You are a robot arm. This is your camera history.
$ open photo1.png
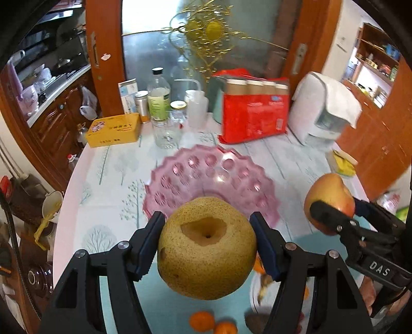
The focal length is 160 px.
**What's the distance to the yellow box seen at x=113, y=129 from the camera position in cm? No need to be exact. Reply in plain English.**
From where the picture was taken, the yellow box seen at x=113, y=129 is about 42cm away.

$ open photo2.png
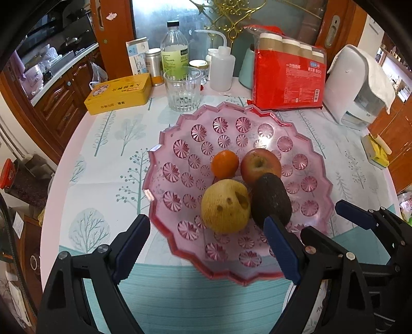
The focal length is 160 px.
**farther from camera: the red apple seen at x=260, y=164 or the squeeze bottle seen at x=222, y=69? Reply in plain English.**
In this photo, of the red apple seen at x=260, y=164 and the squeeze bottle seen at x=222, y=69, the more distant one is the squeeze bottle.

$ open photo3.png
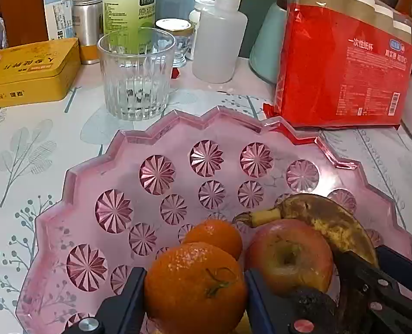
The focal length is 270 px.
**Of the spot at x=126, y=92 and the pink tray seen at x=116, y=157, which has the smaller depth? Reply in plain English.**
For the spot at x=126, y=92 versus the pink tray seen at x=116, y=157, closer to the camera is the pink tray seen at x=116, y=157.

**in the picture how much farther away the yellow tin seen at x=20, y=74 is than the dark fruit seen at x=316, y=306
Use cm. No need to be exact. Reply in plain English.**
The difference in camera distance, the yellow tin seen at x=20, y=74 minus the dark fruit seen at x=316, y=306, is 14cm.

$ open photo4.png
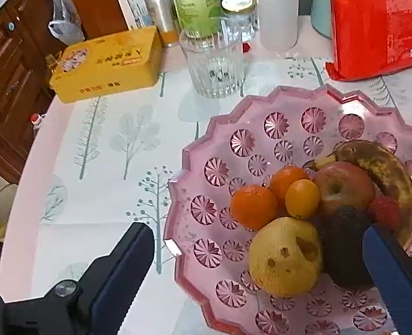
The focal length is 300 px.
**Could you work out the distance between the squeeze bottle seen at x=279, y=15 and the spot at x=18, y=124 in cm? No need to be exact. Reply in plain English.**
Measured point to point, the squeeze bottle seen at x=279, y=15 and the spot at x=18, y=124 are 128cm apart.

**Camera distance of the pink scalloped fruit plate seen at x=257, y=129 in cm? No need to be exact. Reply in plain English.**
The pink scalloped fruit plate seen at x=257, y=129 has a depth from the camera of 32cm.

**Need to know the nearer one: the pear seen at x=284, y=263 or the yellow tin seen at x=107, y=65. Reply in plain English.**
Comparing the pear seen at x=284, y=263 with the yellow tin seen at x=107, y=65, the nearer to the camera is the pear.

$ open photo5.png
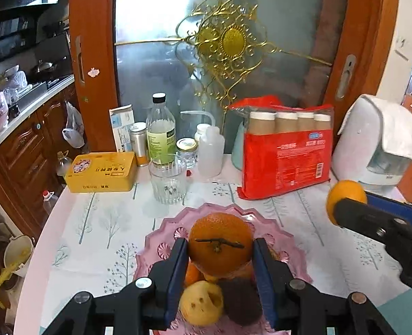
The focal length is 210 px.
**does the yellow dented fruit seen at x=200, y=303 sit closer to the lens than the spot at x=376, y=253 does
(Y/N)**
Y.

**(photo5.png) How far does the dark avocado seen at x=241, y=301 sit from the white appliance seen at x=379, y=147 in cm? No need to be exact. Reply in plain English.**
The actual distance between the white appliance seen at x=379, y=147 and the dark avocado seen at x=241, y=301 is close to 48cm.

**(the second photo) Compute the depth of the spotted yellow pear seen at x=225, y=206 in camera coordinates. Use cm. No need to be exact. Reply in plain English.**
From where the picture was taken, the spotted yellow pear seen at x=225, y=206 is about 17cm away.

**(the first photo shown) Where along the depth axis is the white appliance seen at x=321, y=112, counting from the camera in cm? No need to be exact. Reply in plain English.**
Looking through the camera, the white appliance seen at x=321, y=112 is about 41cm away.

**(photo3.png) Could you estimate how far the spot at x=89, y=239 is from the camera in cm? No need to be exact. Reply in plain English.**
The spot at x=89, y=239 lies at roughly 15cm from the camera.

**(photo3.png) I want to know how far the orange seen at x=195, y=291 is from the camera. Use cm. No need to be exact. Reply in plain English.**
The distance from the camera to the orange seen at x=195, y=291 is 9cm.

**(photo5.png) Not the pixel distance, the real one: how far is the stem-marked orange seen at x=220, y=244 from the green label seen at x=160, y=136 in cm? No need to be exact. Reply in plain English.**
A string stretched from the stem-marked orange seen at x=220, y=244 to the green label seen at x=160, y=136 would measure 42cm.

